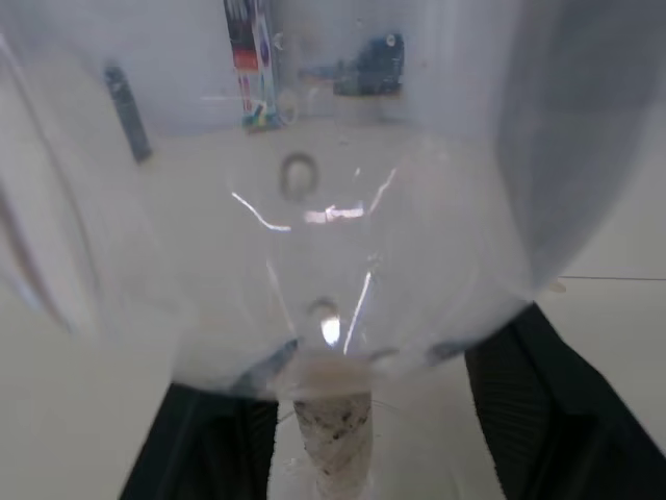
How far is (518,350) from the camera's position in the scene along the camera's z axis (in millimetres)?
66

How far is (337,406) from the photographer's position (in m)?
0.07

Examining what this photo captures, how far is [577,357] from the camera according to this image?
0.215 feet

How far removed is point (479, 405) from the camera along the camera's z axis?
0.08 meters

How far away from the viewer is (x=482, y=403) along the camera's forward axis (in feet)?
0.26

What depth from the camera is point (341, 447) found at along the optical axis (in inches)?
3.18

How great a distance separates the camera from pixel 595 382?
0.06 m

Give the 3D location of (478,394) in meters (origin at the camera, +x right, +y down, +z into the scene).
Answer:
(0.029, 0.028, 0.080)

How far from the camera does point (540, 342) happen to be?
0.07 metres

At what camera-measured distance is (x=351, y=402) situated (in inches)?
2.96
